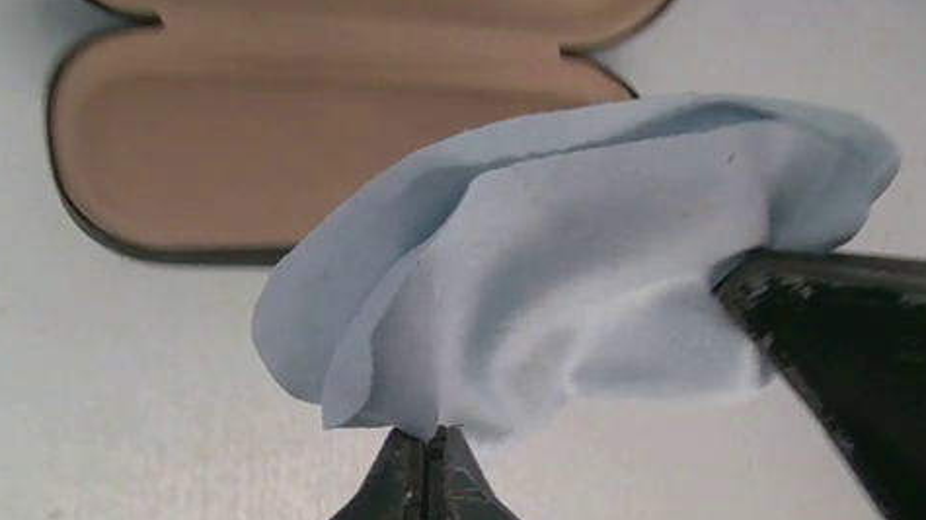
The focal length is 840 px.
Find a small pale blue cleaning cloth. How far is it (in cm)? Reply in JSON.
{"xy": [492, 291], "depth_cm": 14.1}
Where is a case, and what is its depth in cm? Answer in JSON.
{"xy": [373, 8], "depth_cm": 21.7}
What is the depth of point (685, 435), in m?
0.328
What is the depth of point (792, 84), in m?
0.289
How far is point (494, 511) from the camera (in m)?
0.102
